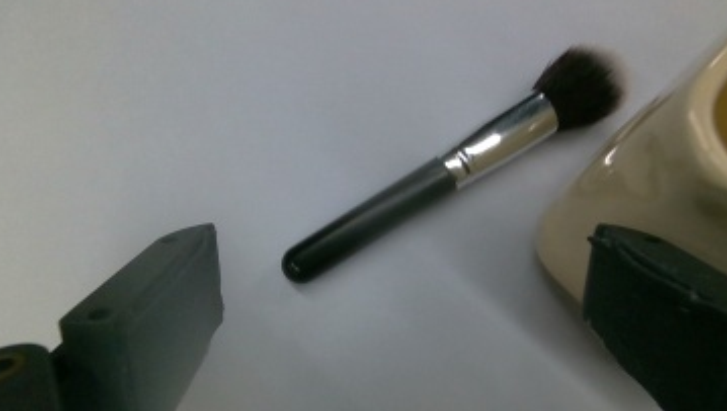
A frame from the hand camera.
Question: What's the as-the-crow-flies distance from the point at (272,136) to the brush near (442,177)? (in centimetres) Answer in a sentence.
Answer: I'd say 8.4 centimeters.

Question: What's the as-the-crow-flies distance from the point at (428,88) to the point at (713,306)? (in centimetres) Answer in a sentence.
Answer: I'd say 16.5 centimeters.

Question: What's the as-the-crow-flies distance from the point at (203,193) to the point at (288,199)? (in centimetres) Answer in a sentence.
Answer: I'd say 4.1 centimeters.

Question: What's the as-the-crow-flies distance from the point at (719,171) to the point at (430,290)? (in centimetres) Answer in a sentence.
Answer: I'd say 11.9 centimeters.

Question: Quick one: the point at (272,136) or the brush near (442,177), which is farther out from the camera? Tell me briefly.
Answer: The point at (272,136).

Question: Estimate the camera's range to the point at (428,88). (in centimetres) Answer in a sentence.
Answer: That's 21.0 centimeters.

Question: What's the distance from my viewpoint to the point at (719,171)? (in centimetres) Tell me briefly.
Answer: 7.9 centimeters.

